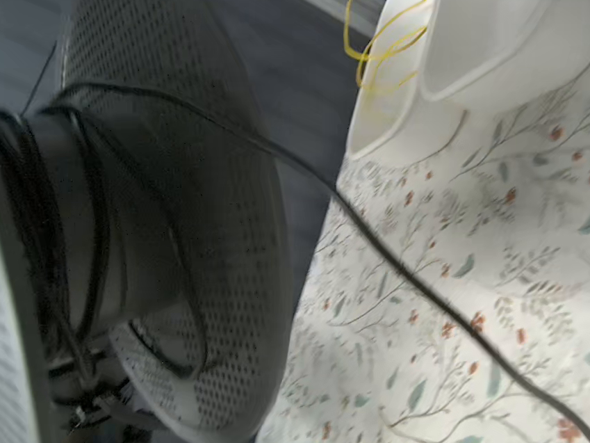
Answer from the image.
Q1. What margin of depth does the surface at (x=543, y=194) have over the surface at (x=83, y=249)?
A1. 10.7 cm

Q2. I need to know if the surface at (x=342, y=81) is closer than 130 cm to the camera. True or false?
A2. True

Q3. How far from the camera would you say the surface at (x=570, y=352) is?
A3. 23.5 cm

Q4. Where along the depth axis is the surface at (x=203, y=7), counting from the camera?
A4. 15.0 cm

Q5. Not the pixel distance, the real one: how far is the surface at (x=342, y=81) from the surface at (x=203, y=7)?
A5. 72.9 cm

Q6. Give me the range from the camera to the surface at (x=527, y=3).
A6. 37.7 cm

